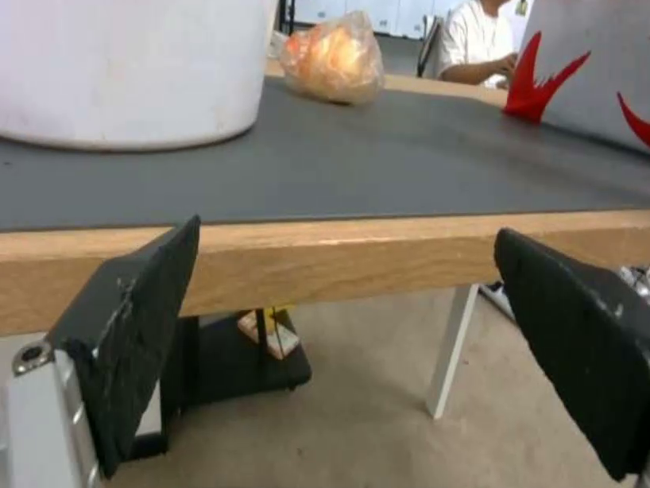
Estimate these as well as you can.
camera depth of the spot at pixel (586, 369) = 9.1 cm
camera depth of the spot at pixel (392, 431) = 118.0 cm
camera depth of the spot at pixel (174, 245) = 10.7 cm
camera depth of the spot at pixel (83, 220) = 15.0 cm
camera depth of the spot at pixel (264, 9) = 23.8 cm
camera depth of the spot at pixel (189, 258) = 11.8 cm
